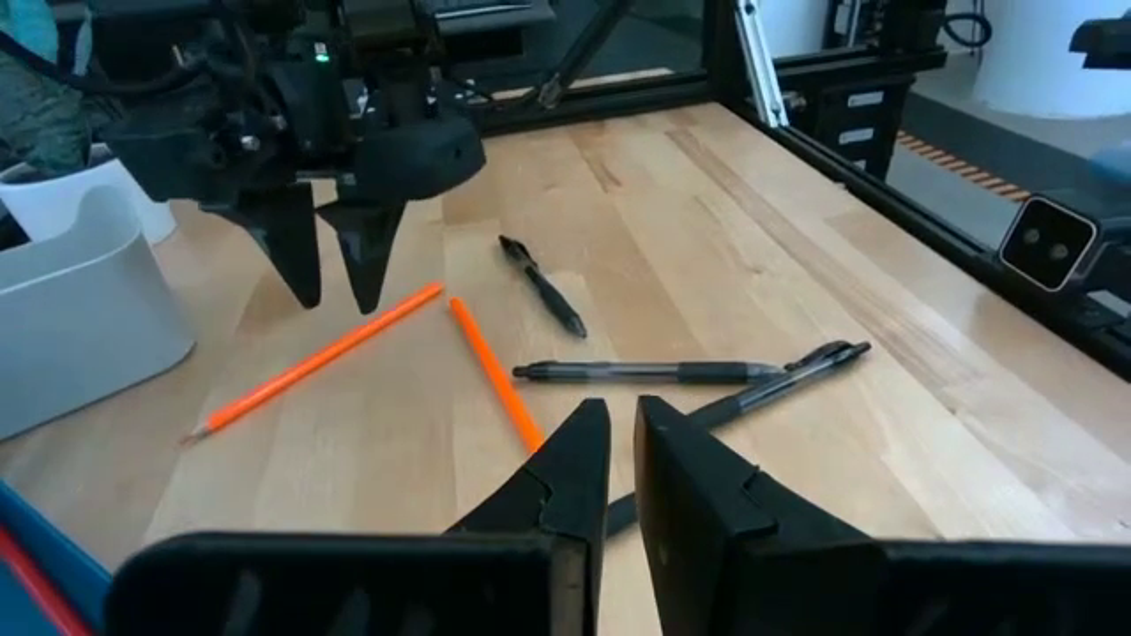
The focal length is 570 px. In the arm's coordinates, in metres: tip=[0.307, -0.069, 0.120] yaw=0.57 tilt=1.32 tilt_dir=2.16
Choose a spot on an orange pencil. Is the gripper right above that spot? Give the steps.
Orange pencil: pixel (276, 386)
Where the gripper would land: below the image
Offset right in the image ≈ -0.189 m
Offset up in the image ≈ 0.167 m
Image right, in the arm's axes = (cos(yaw), sin(yaw)) = (cos(0.57), sin(0.57)) = (0.842, 0.540)
Image up, in the arm's axes = (-sin(yaw), cos(yaw)) = (-0.540, 0.842)
Move = offset right × image right + offset up × image up = -0.189 × (0.842, 0.540) + 0.167 × (-0.540, 0.842) = (-0.249, 0.039) m
Goal = tip + move = (0.307, -0.069) + (-0.249, 0.039) = (0.058, -0.030) m
Distance to move = √((-0.249)² + 0.039²) = 0.252 m
Lined up (within 0.02 m)? 0.252 ≥ 0.02, so no
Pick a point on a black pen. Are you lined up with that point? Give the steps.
Black pen: pixel (516, 249)
Where the gripper would land: below the image
Offset right in the image ≈ -0.060 m
Offset up in the image ≈ 0.294 m
Image right, in the arm's axes = (cos(yaw), sin(yaw)) = (cos(0.57), sin(0.57)) = (0.842, 0.540)
Image up, in the arm's axes = (-sin(yaw), cos(yaw)) = (-0.540, 0.842)
Move = offset right × image right + offset up × image up = -0.060 × (0.842, 0.540) + 0.294 × (-0.540, 0.842) = (-0.209, 0.215) m
Goal = tip + move = (0.307, -0.069) + (-0.209, 0.215) = (0.098, 0.146) m
Distance to move = √((-0.209)² + 0.215²) = 0.300 m
Lined up (within 0.02 m)? 0.300 ≥ 0.02, so no
